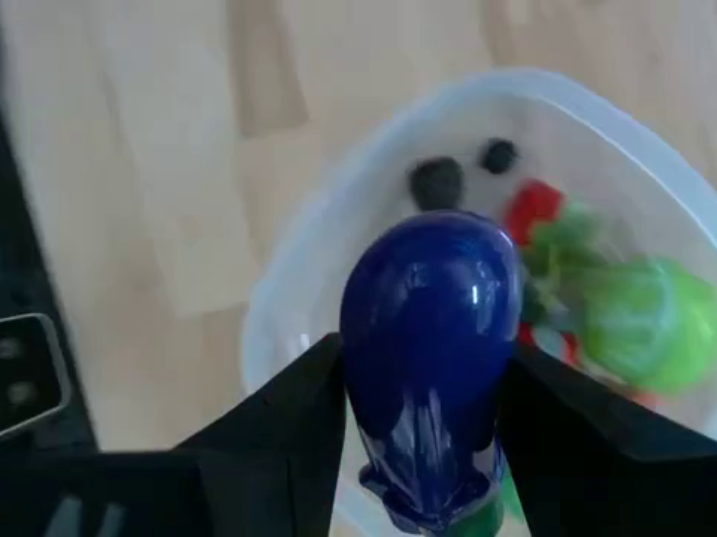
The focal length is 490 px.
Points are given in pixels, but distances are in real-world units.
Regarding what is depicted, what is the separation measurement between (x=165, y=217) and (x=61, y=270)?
0.055m

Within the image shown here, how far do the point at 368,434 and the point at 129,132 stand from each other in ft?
0.634

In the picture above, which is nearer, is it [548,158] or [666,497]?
[666,497]

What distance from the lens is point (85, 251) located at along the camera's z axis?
0.226m

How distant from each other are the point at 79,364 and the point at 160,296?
5.1 cm

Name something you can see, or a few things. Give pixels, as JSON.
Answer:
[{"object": "clear round tupperware", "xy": [283, 284]}]

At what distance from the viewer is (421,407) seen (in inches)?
3.26

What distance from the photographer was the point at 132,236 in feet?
0.736

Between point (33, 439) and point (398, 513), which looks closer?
point (398, 513)

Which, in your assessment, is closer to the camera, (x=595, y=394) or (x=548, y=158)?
(x=595, y=394)

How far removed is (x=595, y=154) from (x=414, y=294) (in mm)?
166

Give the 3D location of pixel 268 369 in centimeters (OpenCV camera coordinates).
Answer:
(-4.1, 4.6, 22.2)

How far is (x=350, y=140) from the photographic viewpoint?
0.215 metres

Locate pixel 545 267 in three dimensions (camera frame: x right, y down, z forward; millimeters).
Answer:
(69, 0, 177)

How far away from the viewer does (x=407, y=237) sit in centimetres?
8.6

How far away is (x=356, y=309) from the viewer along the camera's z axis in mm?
87

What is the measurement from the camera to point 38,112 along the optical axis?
0.743ft

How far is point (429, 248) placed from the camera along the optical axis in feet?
0.273
